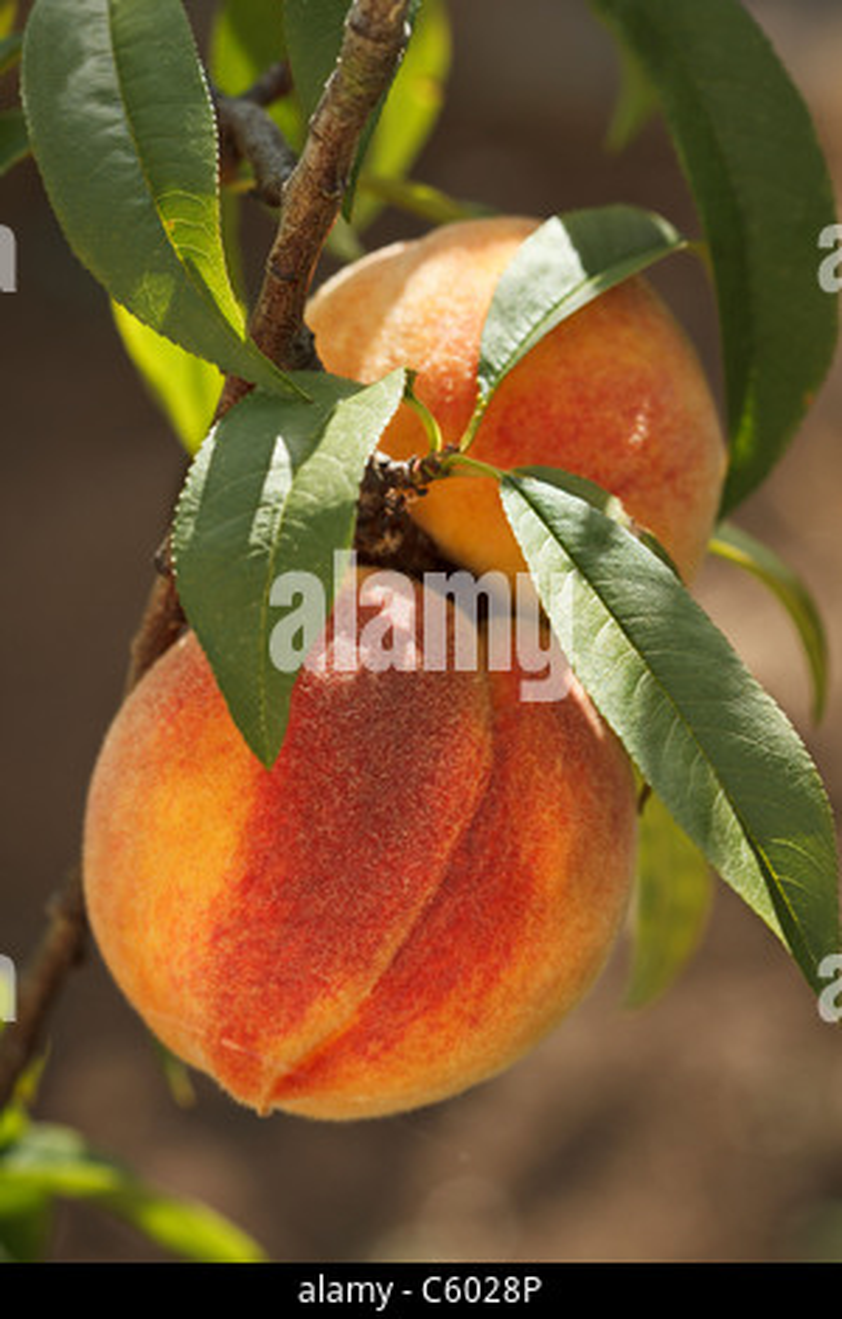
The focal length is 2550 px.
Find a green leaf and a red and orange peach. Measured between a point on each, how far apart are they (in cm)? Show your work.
Green leaf: pixel (270, 531), depth ≈ 31.8 cm
Red and orange peach: pixel (355, 874), depth ≈ 36.0 cm
Offset in the image plane ≈ 4.7 cm
Depth offset = 36.0 − 31.8 = 4.2 cm
Total distance = √(offset in the image plane² + depth offset²) = √(4.7² + 4.2²) = 6.3 cm
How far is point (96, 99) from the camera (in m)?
0.340
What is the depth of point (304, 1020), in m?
0.364
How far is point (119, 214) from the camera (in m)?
0.335
